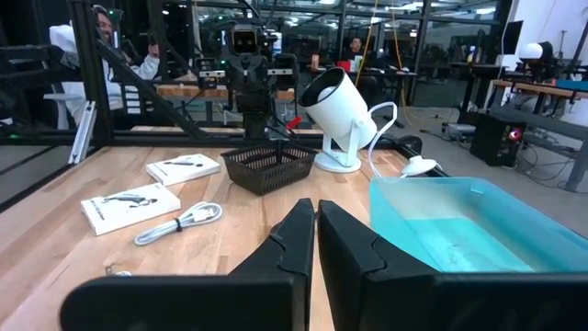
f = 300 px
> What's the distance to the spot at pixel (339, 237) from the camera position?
Its depth is about 7.6 centimetres.
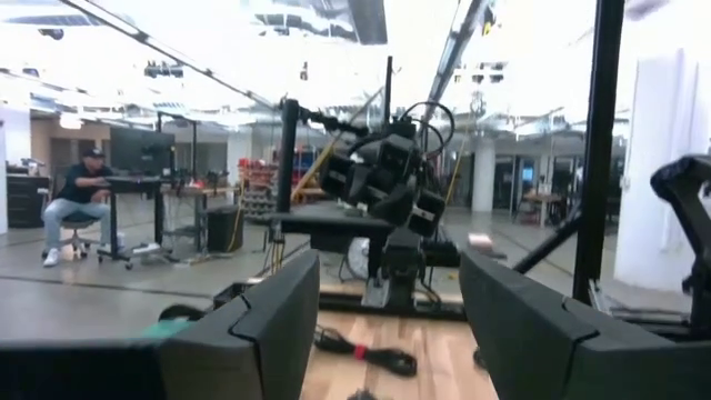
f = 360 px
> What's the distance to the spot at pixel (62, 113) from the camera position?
Its depth is about 473.5 centimetres.
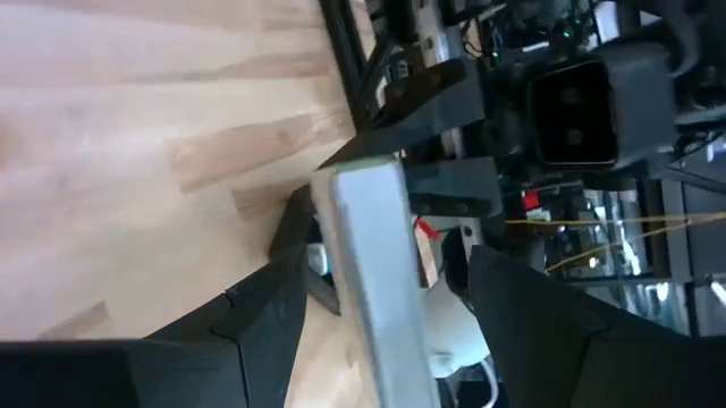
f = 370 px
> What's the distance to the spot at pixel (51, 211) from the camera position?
Its depth is about 20.3 centimetres.
